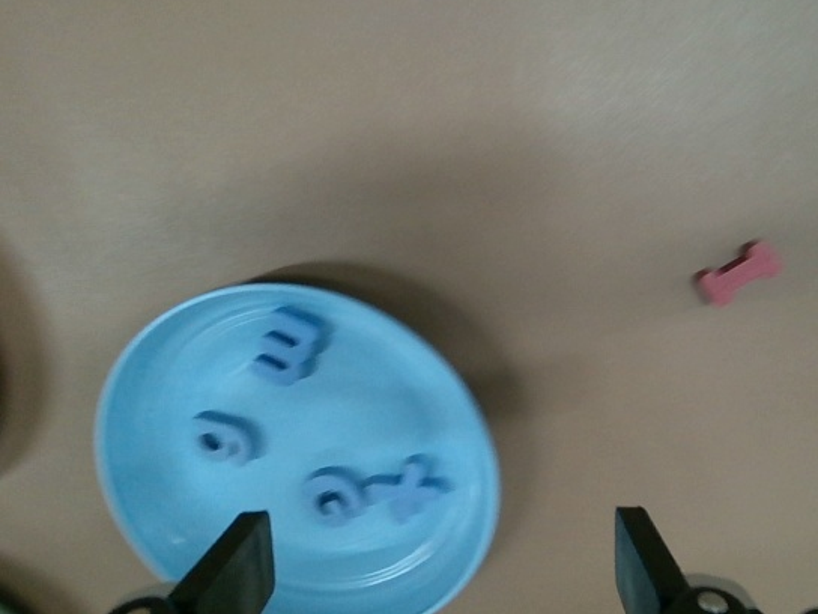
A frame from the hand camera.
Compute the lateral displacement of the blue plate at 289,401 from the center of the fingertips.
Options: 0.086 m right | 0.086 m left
0.086 m left
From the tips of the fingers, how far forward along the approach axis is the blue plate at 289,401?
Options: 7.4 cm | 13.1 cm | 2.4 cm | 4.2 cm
13.1 cm
